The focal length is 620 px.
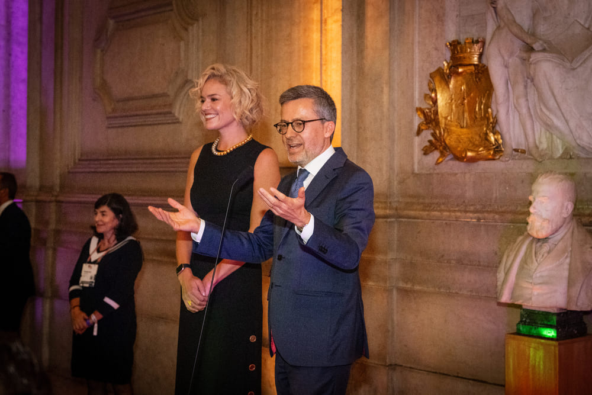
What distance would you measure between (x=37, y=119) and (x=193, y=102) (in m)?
2.24

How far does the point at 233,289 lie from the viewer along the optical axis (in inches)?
127

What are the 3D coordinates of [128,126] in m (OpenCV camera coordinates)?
(-1.56, -0.66, 5.82)

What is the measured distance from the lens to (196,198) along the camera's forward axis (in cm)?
327

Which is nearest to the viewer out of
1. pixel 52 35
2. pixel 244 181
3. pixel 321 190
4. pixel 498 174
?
pixel 321 190

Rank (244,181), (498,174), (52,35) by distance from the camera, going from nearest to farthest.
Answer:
(244,181), (498,174), (52,35)

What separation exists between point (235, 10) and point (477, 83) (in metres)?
2.10

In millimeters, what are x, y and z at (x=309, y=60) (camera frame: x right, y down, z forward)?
(100, -986, 4508)

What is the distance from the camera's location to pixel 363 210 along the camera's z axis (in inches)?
92.7

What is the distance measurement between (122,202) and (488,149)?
2.41 meters

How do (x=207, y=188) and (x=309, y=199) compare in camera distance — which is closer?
(x=309, y=199)

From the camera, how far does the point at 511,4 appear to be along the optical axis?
146 inches

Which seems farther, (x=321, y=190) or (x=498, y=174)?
(x=498, y=174)

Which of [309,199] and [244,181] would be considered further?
[244,181]

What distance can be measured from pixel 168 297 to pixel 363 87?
2431mm

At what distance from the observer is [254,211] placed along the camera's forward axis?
3.10 meters

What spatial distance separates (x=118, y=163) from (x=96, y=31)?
54.9 inches

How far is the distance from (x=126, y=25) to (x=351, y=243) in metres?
4.48

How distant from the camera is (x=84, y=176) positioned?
615cm

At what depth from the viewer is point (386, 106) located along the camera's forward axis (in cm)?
415

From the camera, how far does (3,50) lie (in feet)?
22.9

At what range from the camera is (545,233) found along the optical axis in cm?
300

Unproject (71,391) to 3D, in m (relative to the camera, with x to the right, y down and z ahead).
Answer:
(-1.98, 1.71, 5.51)
